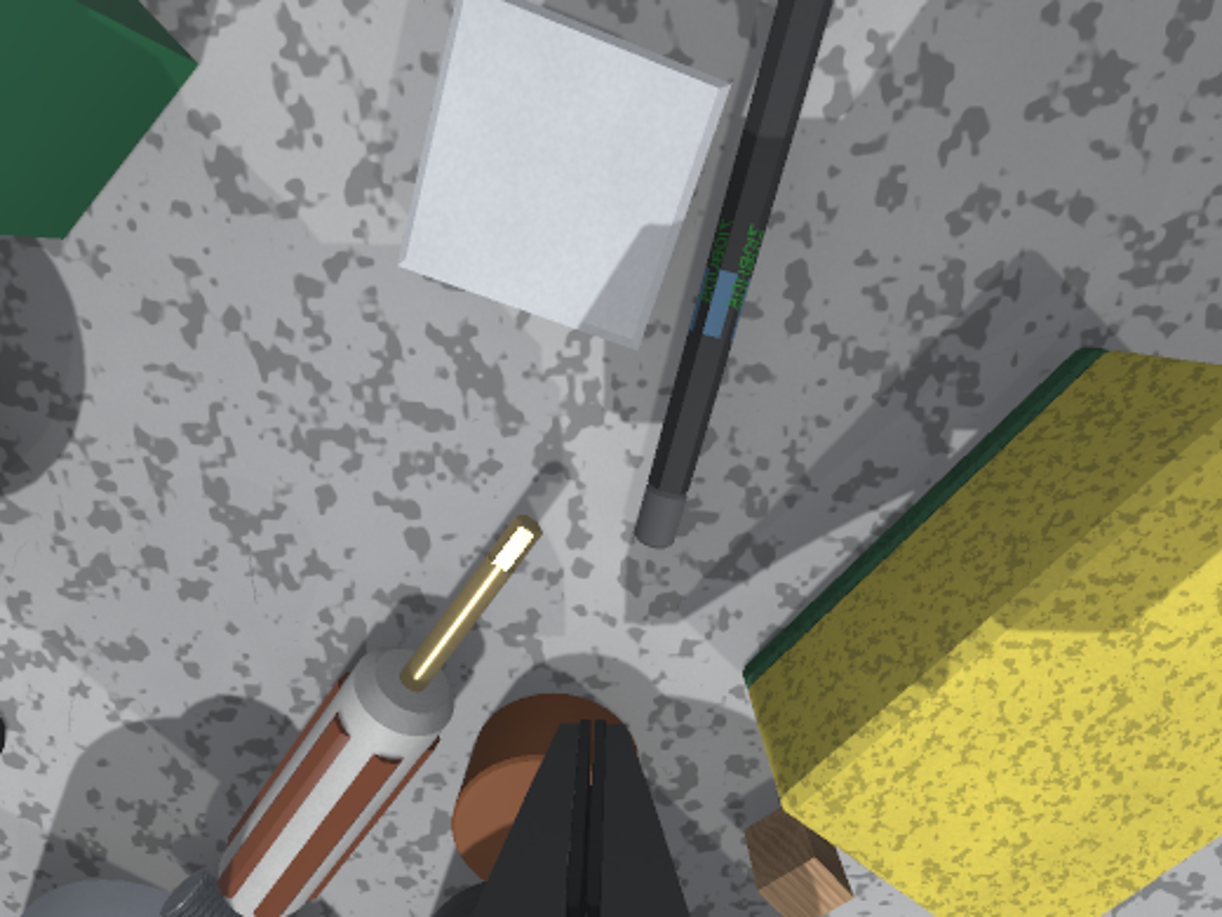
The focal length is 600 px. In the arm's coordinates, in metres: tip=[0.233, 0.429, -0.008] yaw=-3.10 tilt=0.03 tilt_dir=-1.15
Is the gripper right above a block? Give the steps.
Block: pixel (795, 868)
Going straight down, the gripper lands at: (599, 655)
Error right in the image ≈ 0.045 m
Error up in the image ≈ -0.045 m
Image right, in the arm's axes = (cos(yaw), sin(yaw)) = (cos(-3.10), sin(-3.10)) = (-0.999, -0.042)
Image up, in the arm's axes = (-sin(yaw), cos(yaw)) = (0.042, -0.999)
Move = error right · image right + error up · image up = 0.045 · (-0.999, -0.042) + (-0.045) · (0.042, -0.999) = (-0.047, 0.043) m
Goal = tip + move = (0.233, 0.429) + (-0.047, 0.043) = (0.186, 0.472) m
Length of the move = √((-0.047)² + 0.043²) = 0.064 m
Lined up (within 0.02 m)? 0.064 ≥ 0.02, so no
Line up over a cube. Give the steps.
Cube: pixel (3, 71)
Going straight down, the gripper lands at: (599, 655)
Error right in the image ≈ -0.081 m
Error up in the image ≈ 0.108 m
Image right, in the arm's axes = (cos(yaw), sin(yaw)) = (cos(-3.10), sin(-3.10)) = (-0.999, -0.042)
Image up, in the arm's axes = (-sin(yaw), cos(yaw)) = (0.042, -0.999)
Move = error right · image right + error up · image up = -0.081 · (-0.999, -0.042) + 0.108 · (0.042, -0.999) = (0.085, -0.104) m
Goal = tip + move = (0.233, 0.429) + (0.085, -0.104) = (0.318, 0.325) m
Length of the move = √(0.085² + (-0.104)²) = 0.134 m
Lined up before the move (within 0.02 m)? 0.134 ≥ 0.02, so no
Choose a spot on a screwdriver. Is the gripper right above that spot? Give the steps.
Screwdriver: pixel (356, 755)
Going straight down, the gripper lands at: (599, 655)
Error right in the image ≈ -0.048 m
Error up in the image ≈ -0.008 m
Image right, in the arm's axes = (cos(yaw), sin(yaw)) = (cos(-3.10), sin(-3.10)) = (-0.999, -0.042)
Image up, in the arm's axes = (-sin(yaw), cos(yaw)) = (0.042, -0.999)
Move = error right · image right + error up · image up = -0.048 · (-0.999, -0.042) + (-0.008) · (0.042, -0.999) = (0.048, 0.010) m
Goal = tip + move = (0.233, 0.429) + (0.048, 0.010) = (0.281, 0.439) m
Length of the move = √(0.048² + 0.010²) = 0.049 m
Lined up (within 0.02 m)? 0.049 ≥ 0.02, so no
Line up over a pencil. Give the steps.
Pencil: pixel (746, 210)
Going straight down, the gripper lands at: (599, 655)
Error right in the image ≈ 0.024 m
Error up in the image ≈ 0.095 m
Image right, in the arm's axes = (cos(yaw), sin(yaw)) = (cos(-3.10), sin(-3.10)) = (-0.999, -0.042)
Image up, in the arm's axes = (-sin(yaw), cos(yaw)) = (0.042, -0.999)
Move = error right · image right + error up · image up = 0.024 · (-0.999, -0.042) + 0.095 · (0.042, -0.999) = (-0.020, -0.096) m
Goal = tip + move = (0.233, 0.429) + (-0.020, -0.096) = (0.213, 0.333) m
Length of the move = √((-0.020)² + (-0.096)²) = 0.098 m
Lined up before the move (within 0.02 m)? 0.098 ≥ 0.02, so no
